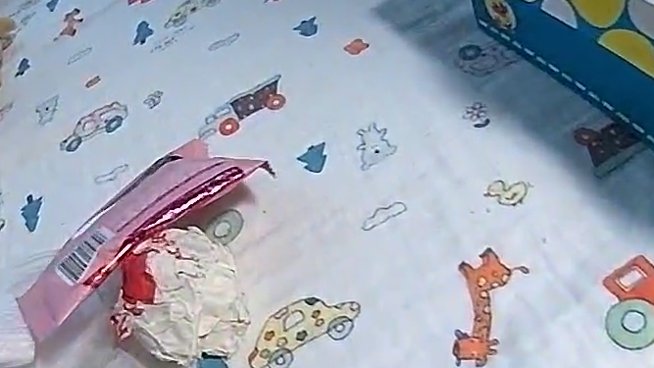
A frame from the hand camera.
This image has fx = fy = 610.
Input: Is the paper ball narrow enough to fit between fingers that open to 10 centimeters?
(A) Yes
(B) No
Output: A
Input: Keeping the camera still, which direction would the paper ball have to move to be centred left-to-right in the image? Pick left or right.
(A) left
(B) right
Output: B
